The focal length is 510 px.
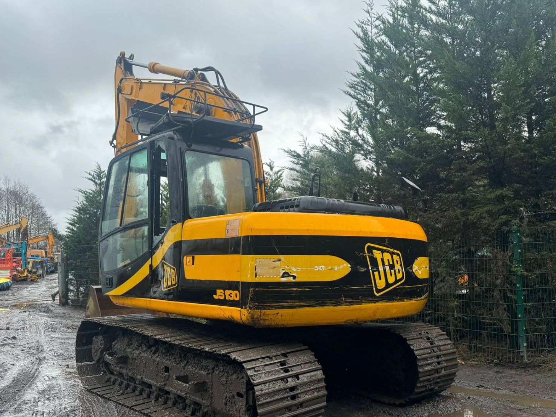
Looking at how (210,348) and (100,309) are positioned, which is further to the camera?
(100,309)

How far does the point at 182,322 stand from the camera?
519 centimetres

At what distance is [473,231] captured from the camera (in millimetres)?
6793

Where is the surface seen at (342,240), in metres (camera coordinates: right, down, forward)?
(0.49, 0.25, 3.82)

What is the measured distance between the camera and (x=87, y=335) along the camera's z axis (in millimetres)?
6387

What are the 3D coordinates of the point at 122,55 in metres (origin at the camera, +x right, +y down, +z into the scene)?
(-1.99, -1.97, 6.64)

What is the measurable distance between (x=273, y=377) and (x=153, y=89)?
398cm

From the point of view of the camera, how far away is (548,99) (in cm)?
655

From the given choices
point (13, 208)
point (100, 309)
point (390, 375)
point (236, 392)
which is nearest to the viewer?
point (236, 392)

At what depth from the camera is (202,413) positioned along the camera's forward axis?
435 cm

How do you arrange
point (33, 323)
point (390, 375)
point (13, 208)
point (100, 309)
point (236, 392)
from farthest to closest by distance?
point (13, 208) > point (33, 323) > point (100, 309) > point (390, 375) > point (236, 392)

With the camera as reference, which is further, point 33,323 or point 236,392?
point 33,323

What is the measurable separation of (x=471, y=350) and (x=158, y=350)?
4.24 meters

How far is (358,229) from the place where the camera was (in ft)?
12.9

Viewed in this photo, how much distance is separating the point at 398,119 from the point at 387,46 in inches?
60.2

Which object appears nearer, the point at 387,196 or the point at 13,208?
the point at 387,196

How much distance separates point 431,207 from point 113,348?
4.86m

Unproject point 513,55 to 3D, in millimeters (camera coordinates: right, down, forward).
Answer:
(3317, -2150, 7030)

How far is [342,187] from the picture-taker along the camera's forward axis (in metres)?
8.89

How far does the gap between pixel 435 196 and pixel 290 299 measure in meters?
4.59

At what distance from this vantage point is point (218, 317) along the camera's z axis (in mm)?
3830

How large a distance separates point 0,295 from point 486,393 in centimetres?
1964

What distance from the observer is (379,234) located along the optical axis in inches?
160
